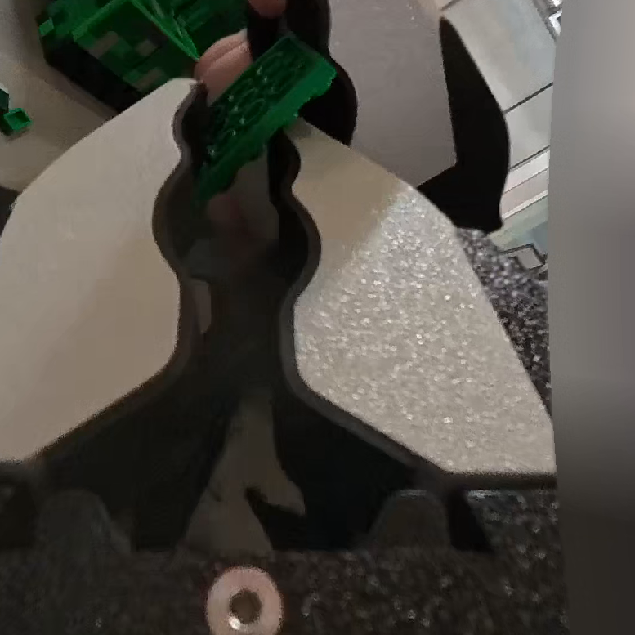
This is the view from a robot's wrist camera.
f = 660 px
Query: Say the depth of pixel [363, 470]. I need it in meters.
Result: 0.076 meters
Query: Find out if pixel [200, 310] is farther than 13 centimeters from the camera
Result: yes
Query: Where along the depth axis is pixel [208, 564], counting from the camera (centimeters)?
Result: 5.8 centimeters
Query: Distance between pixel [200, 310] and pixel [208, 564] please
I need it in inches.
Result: 4.5 inches
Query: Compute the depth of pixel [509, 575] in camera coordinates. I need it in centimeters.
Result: 6.1 centimeters
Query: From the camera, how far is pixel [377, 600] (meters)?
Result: 0.058 meters
